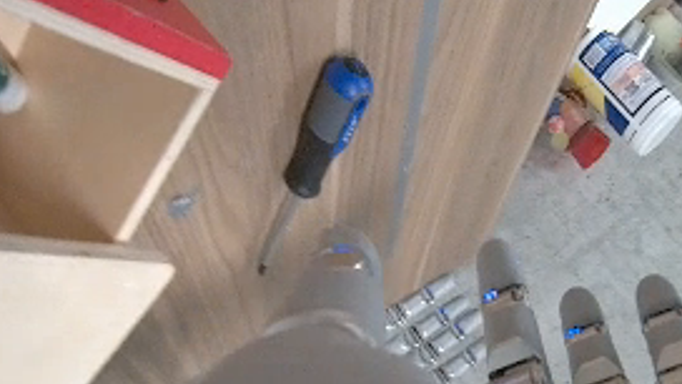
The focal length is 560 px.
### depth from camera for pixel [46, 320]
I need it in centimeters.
about 24.3 centimeters

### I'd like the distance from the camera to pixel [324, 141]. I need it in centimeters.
about 43.2 centimeters

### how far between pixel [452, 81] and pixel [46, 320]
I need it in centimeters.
about 38.9 centimeters

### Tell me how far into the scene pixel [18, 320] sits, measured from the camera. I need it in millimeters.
about 235 millimeters

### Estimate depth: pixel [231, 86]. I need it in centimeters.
about 38.7 centimeters

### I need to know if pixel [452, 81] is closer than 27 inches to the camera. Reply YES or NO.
YES

